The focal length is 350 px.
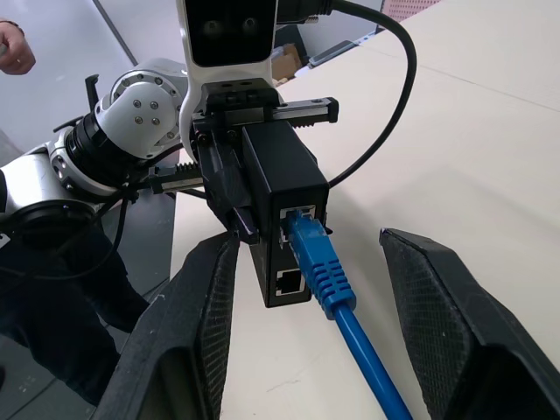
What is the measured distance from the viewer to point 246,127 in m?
0.136

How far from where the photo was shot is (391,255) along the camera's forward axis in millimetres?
101

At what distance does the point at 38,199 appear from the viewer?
257 millimetres

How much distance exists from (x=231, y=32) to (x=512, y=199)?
0.767 ft

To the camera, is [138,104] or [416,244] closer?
[416,244]

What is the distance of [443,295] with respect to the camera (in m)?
0.067

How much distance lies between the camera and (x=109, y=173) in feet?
0.857

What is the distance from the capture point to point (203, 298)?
0.217 feet

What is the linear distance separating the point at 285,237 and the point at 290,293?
2.9 cm

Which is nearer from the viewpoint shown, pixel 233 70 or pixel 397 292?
pixel 397 292

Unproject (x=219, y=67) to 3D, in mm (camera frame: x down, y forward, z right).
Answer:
(-69, 169, -28)

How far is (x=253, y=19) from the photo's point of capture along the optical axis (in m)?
0.149

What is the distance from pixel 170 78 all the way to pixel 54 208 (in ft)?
0.446

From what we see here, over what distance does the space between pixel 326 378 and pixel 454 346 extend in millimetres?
166

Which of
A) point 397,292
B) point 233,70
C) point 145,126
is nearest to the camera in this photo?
point 397,292

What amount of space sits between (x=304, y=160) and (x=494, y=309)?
2.97 inches

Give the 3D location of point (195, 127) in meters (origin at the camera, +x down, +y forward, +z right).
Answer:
(-0.039, 0.162, -0.038)

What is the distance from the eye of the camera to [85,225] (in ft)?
0.929

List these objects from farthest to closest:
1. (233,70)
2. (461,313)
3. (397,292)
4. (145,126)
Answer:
(145,126) > (233,70) > (397,292) > (461,313)

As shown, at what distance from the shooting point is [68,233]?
0.279m

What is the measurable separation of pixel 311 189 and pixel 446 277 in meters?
0.051

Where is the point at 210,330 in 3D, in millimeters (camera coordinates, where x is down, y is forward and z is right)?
(23, 65, -12)

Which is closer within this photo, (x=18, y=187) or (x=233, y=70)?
(x=233, y=70)
